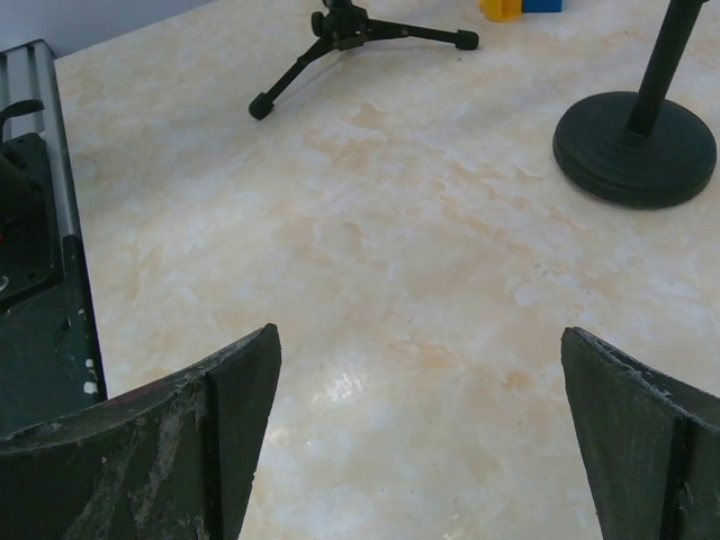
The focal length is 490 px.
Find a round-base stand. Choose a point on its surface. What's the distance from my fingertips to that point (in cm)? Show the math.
Where the fingertips would meet: at (420, 340), depth: about 14.9 cm
Round-base stand: at (640, 171), depth: about 31.9 cm
Ahead = object depth - fingertip depth = 31.9 - 14.9 = 17.0 cm
Right of the fingertips: about 14.0 cm
Down from the fingertips: about -8.7 cm
Total distance = sqrt(ahead^2 + right^2 + down^2) = sqrt(17.0^2 + 14.0^2 + (-8.7)^2) = 23.7 cm
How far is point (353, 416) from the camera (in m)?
0.263
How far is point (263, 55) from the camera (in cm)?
49.2
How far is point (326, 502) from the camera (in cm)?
23.9
